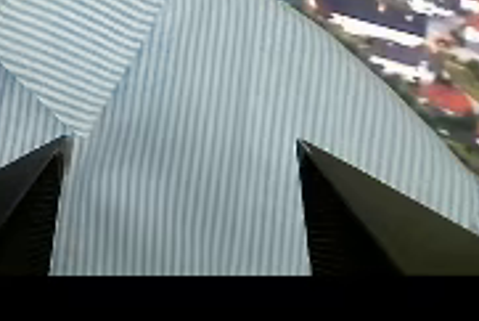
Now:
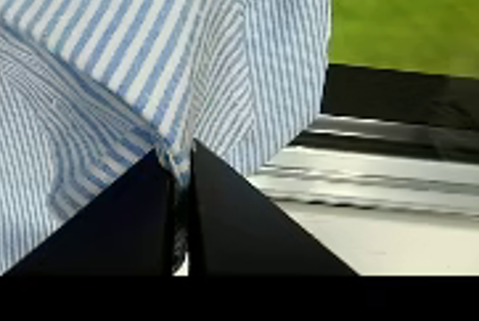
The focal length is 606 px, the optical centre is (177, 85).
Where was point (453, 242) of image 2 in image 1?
out of view
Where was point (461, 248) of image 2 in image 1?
out of view
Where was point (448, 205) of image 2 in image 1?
out of view
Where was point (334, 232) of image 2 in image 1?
out of view
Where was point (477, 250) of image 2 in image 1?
out of view
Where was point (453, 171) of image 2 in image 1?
out of view
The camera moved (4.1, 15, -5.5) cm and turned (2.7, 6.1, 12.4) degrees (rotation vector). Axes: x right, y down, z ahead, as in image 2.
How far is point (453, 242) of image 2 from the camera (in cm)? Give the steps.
Same point in image 1: out of view, so can't triangulate
Depth ≈ 41.9 cm
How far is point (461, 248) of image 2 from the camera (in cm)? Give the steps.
Same point in image 1: out of view, so can't triangulate
Depth ≈ 41.9 cm
